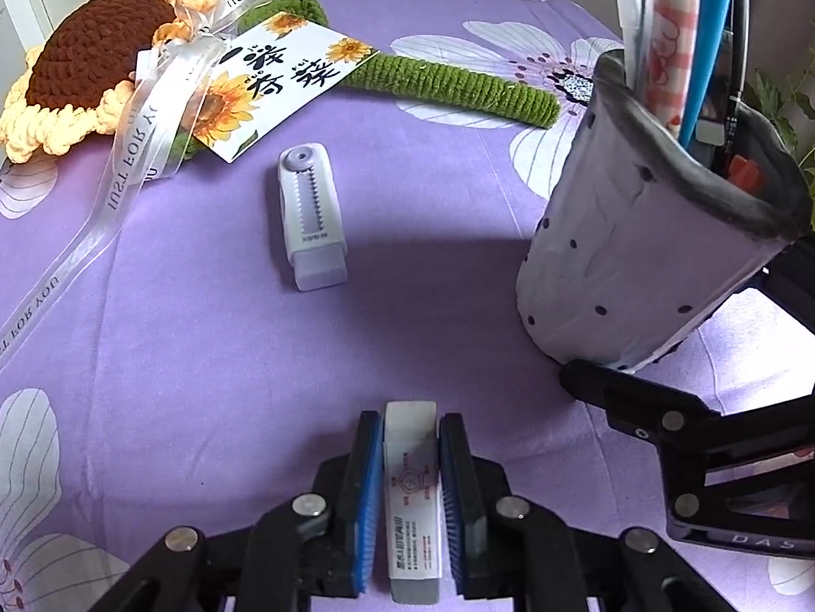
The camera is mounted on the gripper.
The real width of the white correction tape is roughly 25 mm.
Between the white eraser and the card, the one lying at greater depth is the card.
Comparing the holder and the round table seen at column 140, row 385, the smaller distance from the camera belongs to the holder.
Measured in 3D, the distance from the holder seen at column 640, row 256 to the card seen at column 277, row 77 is 207 mm.
